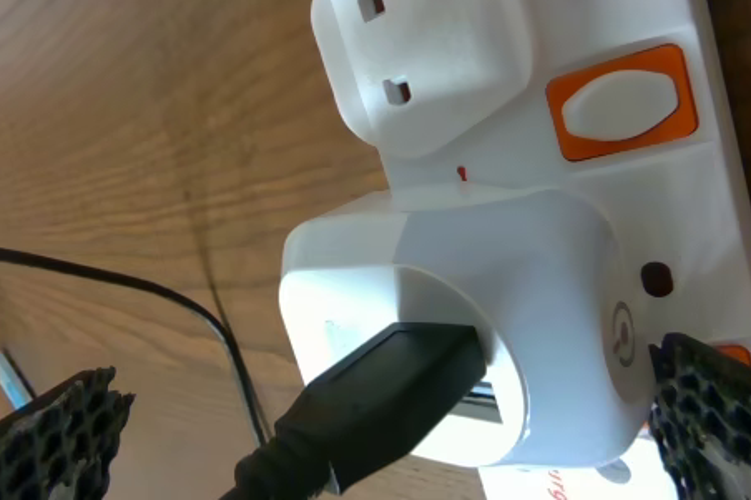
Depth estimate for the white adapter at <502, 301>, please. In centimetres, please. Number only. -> 7.6
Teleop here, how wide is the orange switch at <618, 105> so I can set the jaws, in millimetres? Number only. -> 15
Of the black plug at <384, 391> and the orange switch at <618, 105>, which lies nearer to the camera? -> black plug
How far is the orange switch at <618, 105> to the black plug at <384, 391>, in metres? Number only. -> 0.061
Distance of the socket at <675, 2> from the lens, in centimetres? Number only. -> 8.4
